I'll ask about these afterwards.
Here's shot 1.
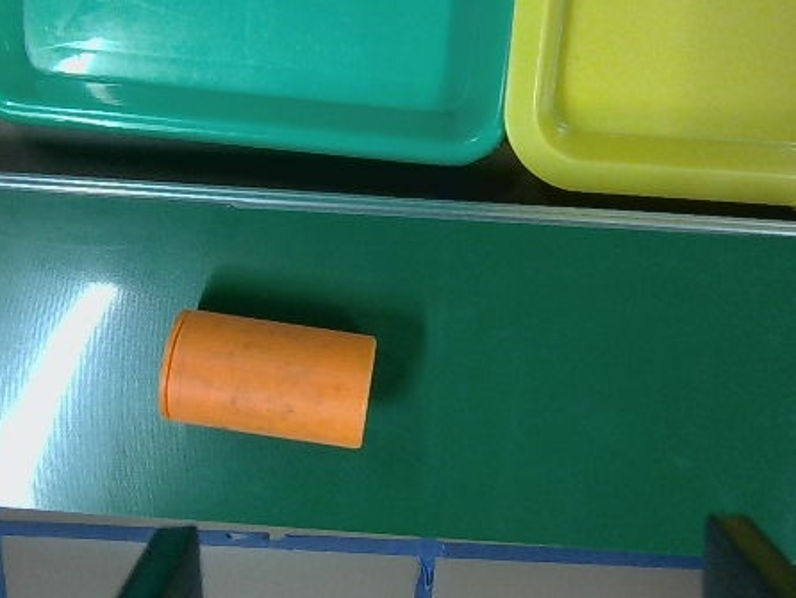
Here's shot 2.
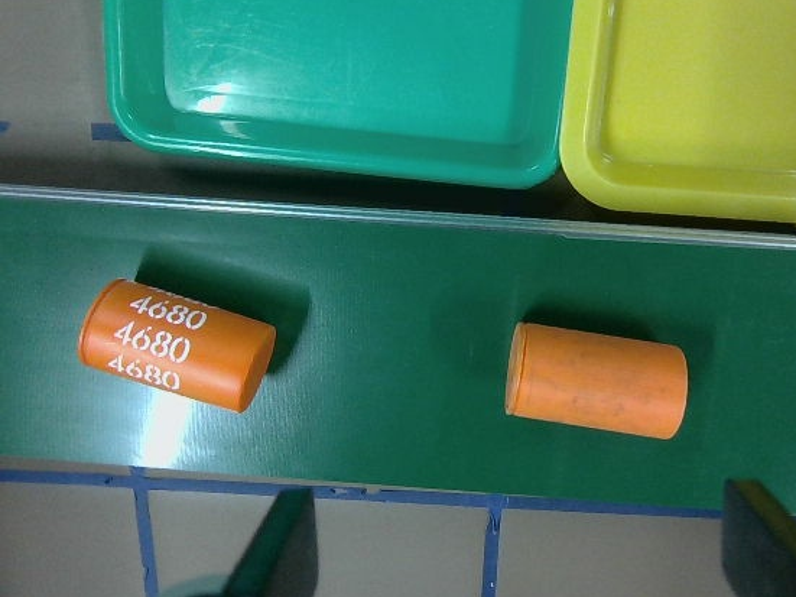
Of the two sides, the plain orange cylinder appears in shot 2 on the right.
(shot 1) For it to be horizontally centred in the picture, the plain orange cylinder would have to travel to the right.
